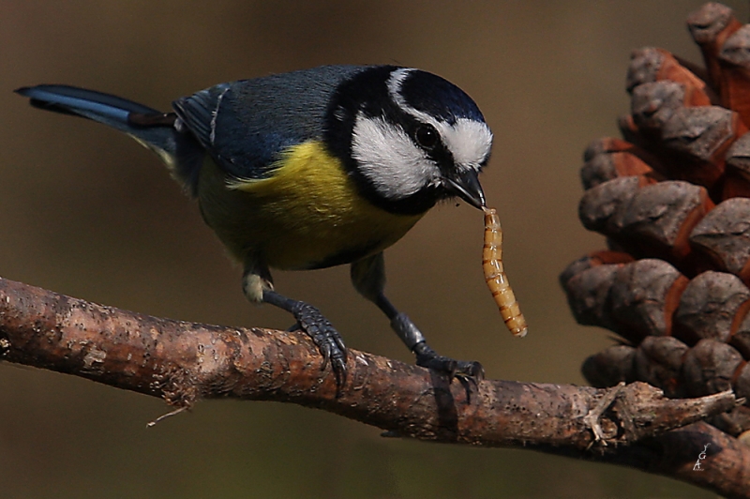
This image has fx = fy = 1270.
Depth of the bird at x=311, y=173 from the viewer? 27.3 centimetres
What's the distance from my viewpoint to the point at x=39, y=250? 35.1 centimetres
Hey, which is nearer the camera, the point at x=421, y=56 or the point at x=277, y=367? the point at x=277, y=367
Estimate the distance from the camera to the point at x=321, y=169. 27.3 centimetres
